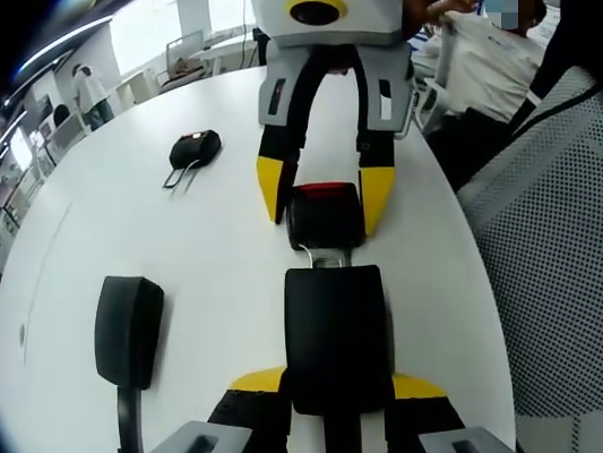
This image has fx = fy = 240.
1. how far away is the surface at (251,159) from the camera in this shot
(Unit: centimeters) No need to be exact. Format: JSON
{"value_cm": 25}
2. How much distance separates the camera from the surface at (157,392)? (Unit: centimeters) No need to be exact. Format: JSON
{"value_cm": 11}
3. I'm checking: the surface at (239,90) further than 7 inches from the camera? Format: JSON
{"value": true}
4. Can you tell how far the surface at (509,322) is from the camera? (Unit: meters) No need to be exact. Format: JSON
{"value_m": 0.12}
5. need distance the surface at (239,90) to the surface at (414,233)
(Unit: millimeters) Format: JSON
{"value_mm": 444}
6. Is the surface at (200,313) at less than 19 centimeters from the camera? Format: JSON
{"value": true}
